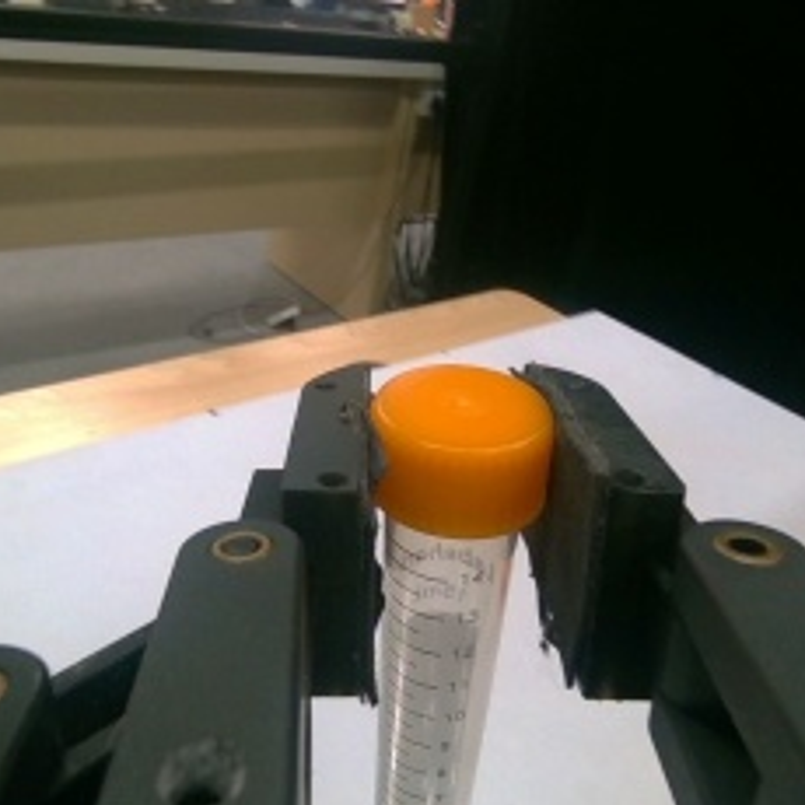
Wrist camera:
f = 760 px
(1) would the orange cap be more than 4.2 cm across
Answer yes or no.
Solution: No.
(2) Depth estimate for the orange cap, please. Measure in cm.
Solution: 7.8
